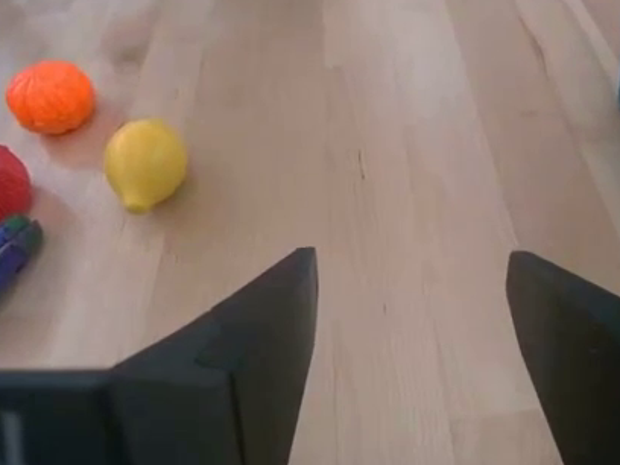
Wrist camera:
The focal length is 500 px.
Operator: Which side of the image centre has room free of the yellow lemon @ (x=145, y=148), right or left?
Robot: Right.
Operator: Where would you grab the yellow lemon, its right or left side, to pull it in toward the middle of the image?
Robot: Right.
